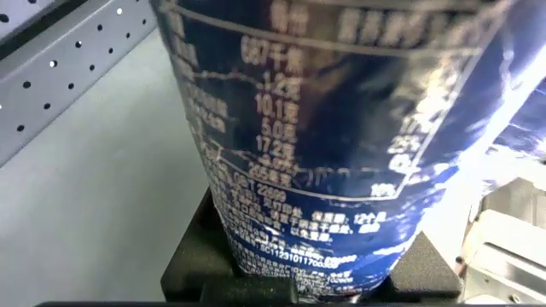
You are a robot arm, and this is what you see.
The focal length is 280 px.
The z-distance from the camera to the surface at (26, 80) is 21cm.
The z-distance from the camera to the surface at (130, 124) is 25cm.
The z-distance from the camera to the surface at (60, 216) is 21cm.
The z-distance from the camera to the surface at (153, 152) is 24cm.
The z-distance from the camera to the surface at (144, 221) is 21cm.
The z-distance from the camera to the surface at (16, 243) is 20cm.
